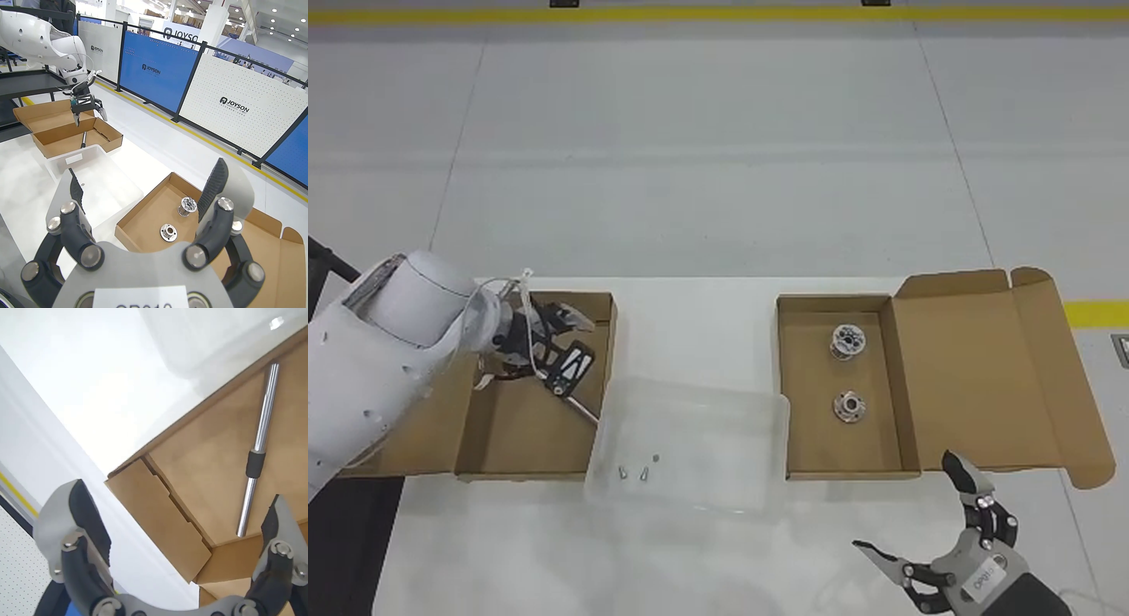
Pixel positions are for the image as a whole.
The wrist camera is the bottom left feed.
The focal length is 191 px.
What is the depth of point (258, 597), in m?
0.07
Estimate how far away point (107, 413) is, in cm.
27.9
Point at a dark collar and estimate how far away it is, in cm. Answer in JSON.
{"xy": [258, 453], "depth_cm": 21.4}
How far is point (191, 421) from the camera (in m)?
0.23
